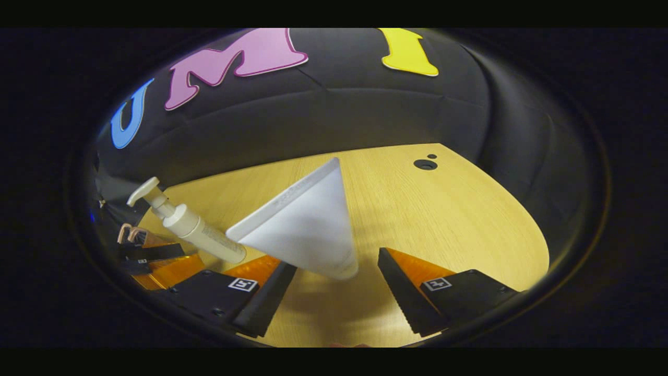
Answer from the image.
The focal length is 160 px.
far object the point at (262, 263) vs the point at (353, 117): point at (353, 117)
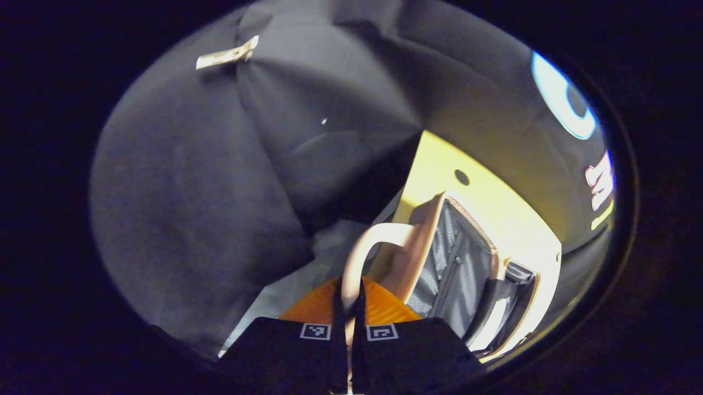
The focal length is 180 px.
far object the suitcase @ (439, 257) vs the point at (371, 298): suitcase @ (439, 257)
